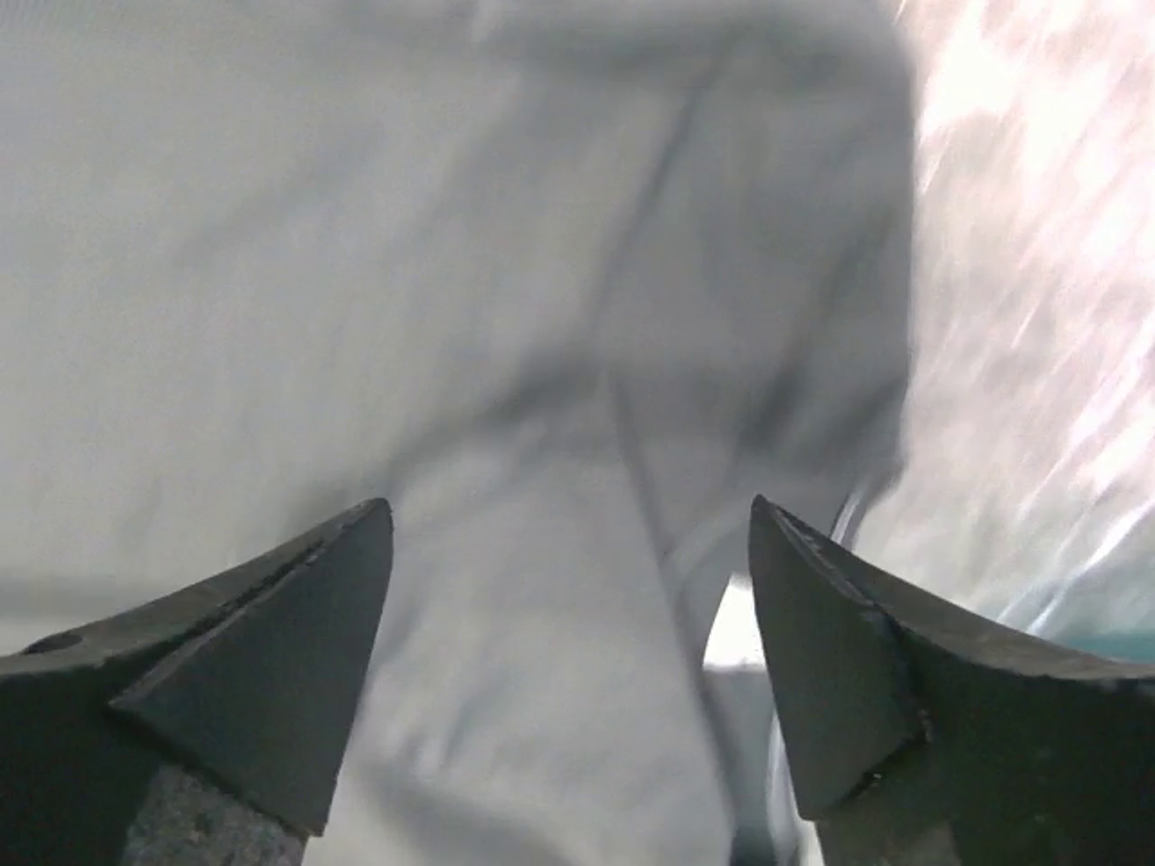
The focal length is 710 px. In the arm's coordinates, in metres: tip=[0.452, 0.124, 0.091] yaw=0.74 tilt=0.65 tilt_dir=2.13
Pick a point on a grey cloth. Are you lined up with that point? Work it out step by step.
Grey cloth: pixel (544, 275)
Going straight down, the gripper lands at: (544, 431)
Error right in the picture ≈ 0.001 m
Error up in the picture ≈ 0.048 m
Picture right, in the arm's axes = (cos(yaw), sin(yaw)) = (cos(0.74), sin(0.74)) = (0.738, 0.674)
Picture up, in the arm's axes = (-sin(yaw), cos(yaw)) = (-0.674, 0.738)
Move = error right * picture right + error up * picture up = 0.001 * (0.738, 0.674) + 0.048 * (-0.674, 0.738) = (-0.032, 0.036) m
New position = tip + move = (0.452, 0.124) + (-0.032, 0.036) = (0.420, 0.160) m
Distance to move = sqrt((-0.032)^2 + 0.036^2) = 0.048 m
Lined up (within 0.02 m)? 0.048 >= 0.02, so no
